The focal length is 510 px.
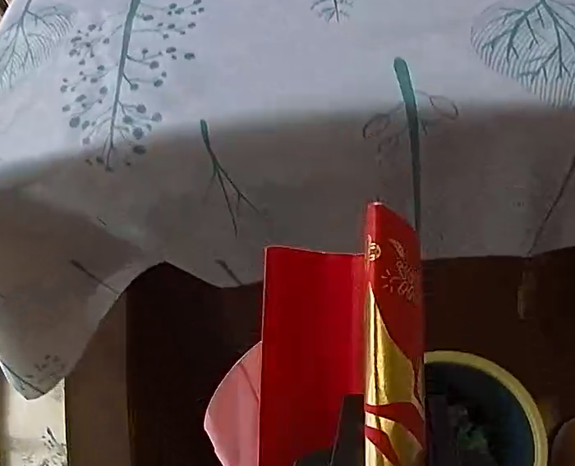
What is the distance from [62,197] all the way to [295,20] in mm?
158

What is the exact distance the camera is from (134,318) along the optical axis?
32.41 inches

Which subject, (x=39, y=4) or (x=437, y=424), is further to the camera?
(x=39, y=4)

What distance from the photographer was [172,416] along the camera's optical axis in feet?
2.600

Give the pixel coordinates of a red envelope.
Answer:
(351, 349)

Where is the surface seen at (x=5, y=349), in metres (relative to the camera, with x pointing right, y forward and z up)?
(-0.222, 0.340, -0.080)

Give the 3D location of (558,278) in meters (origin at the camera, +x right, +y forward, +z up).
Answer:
(0.456, 0.770, -0.072)

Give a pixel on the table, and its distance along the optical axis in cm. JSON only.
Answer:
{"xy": [368, 54], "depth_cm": 23.0}

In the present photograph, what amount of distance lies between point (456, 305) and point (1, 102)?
0.713 meters

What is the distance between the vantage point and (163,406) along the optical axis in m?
0.802

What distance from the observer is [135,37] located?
268 millimetres

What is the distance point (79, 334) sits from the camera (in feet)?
1.214

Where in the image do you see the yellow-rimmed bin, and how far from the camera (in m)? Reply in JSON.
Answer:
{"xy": [499, 408], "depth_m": 0.548}

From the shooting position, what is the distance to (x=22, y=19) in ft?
1.013

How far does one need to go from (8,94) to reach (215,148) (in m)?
0.154

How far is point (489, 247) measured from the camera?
0.323m

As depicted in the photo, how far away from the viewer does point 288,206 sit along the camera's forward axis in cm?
27.8

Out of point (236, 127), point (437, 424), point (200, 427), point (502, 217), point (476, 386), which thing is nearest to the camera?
point (437, 424)

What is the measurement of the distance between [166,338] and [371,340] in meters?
0.797

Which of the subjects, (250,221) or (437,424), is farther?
(250,221)
